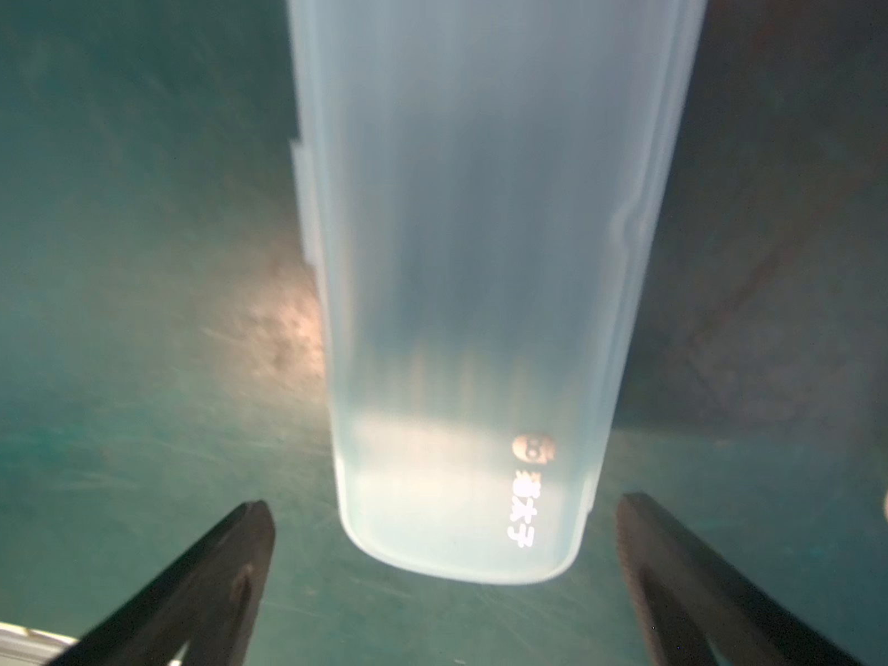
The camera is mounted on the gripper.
> Q: how far are the fingertips from the outer frosted case at [483, 149]?
(A) 363 millimeters
(B) 87 millimeters
(C) 177 millimeters
(D) 42 millimeters
B
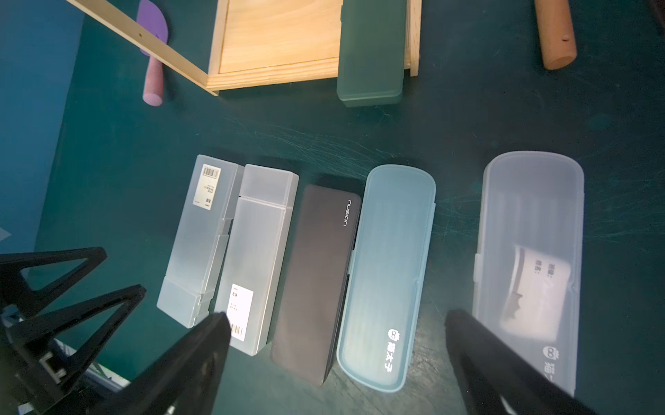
> Q: how far are the fingertips from the green case at [370, 75]?
(A) 467 millimeters
(B) 233 millimeters
(C) 938 millimeters
(D) 1884 millimeters
B
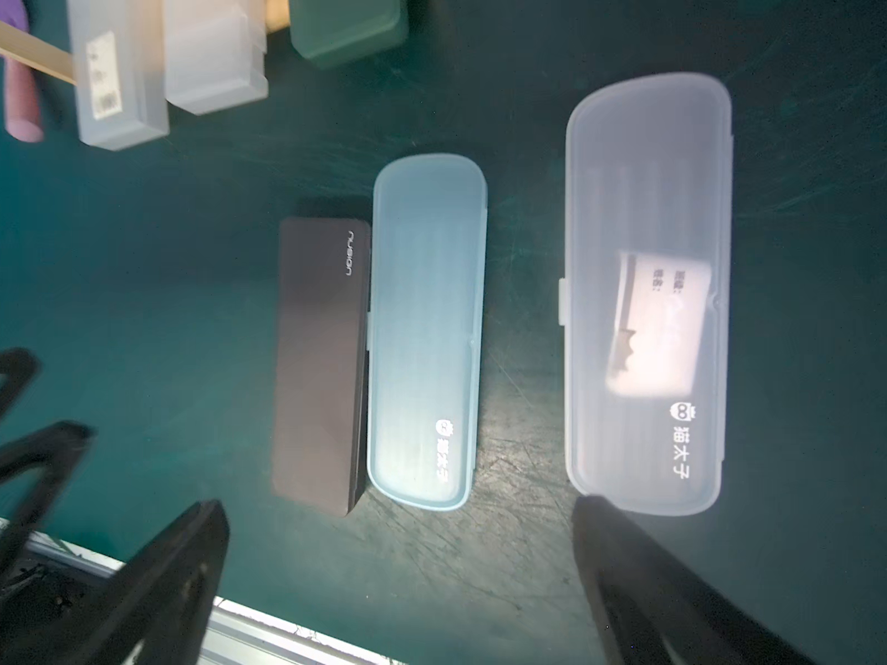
> Q: how far are the fingertips from the teal case at [430, 192]?
(A) 88 millimeters
(B) 192 millimeters
B
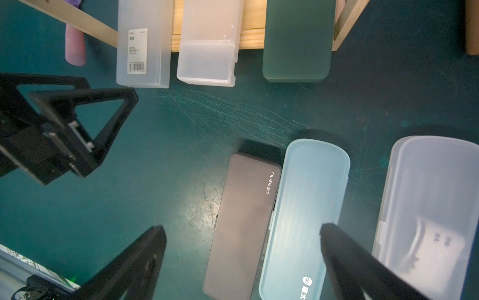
> Q: how far are the fingertips from the teal case at [313, 181]?
(A) 144 millimeters
(B) 216 millimeters
A
